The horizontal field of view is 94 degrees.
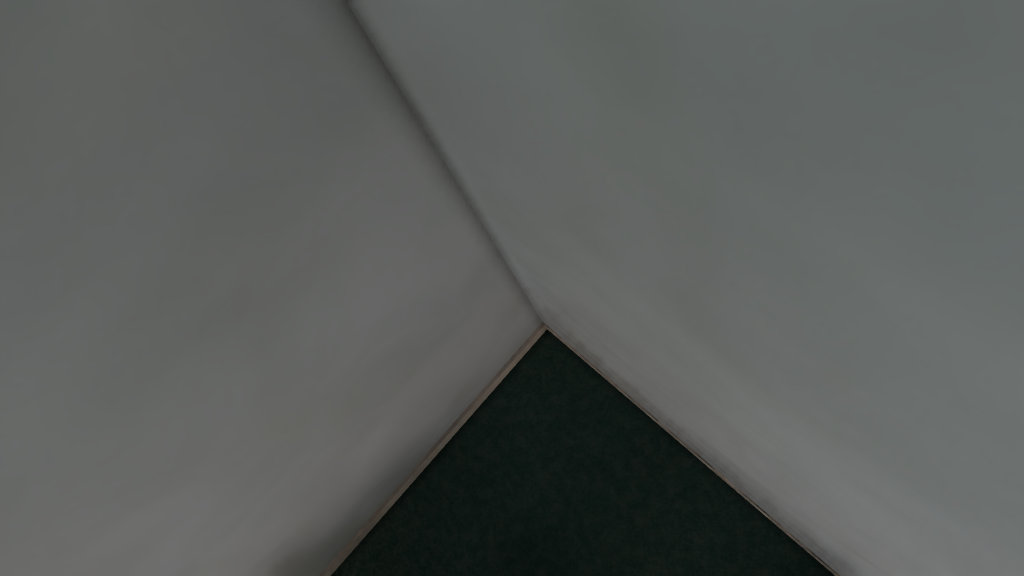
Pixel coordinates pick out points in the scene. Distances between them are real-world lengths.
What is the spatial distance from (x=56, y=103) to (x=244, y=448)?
2.155 feet

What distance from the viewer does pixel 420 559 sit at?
1.852 meters

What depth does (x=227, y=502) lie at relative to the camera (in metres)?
0.915

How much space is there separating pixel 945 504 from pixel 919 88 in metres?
0.418

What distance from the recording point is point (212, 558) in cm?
102.2

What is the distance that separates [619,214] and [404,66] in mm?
279

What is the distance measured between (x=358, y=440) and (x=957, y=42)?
1.295 meters

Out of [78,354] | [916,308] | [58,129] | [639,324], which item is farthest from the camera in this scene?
[639,324]

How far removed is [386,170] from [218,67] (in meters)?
0.258

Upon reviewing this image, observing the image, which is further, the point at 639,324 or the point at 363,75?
the point at 639,324

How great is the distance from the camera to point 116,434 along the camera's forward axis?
23.31 inches

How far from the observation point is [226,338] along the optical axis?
0.630 metres

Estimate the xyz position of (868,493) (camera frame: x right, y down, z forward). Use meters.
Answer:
(0.396, 0.228, 0.532)

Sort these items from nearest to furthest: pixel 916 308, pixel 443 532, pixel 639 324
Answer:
pixel 916 308 < pixel 639 324 < pixel 443 532

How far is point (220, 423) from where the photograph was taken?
738 mm

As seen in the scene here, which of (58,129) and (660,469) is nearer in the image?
(58,129)

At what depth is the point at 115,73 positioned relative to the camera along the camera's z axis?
36.1 centimetres

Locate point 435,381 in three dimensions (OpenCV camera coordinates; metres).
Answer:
(-0.222, 0.271, 1.389)

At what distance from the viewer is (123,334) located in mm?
509

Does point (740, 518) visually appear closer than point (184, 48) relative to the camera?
No

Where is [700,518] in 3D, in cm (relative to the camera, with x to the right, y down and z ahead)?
(67.5, 82.6, 171.6)

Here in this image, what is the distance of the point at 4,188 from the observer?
0.354 meters

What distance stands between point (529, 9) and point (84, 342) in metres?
0.534
